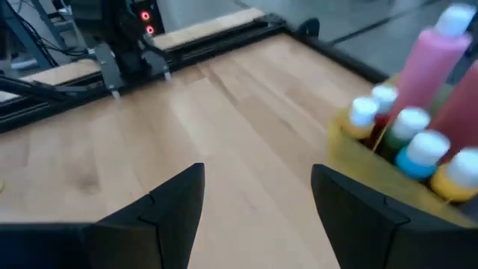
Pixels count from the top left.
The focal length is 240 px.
- If a grasp were aimed at the exact centre of this view, on which side of the gripper would the yellow bottle near (453, 183) be, right or left?
= right
- Bucketing x into two bins where bin 0 is the right half, which does the yellow bottle near (453, 183) fall in, column 1 or column 0?
= column 0
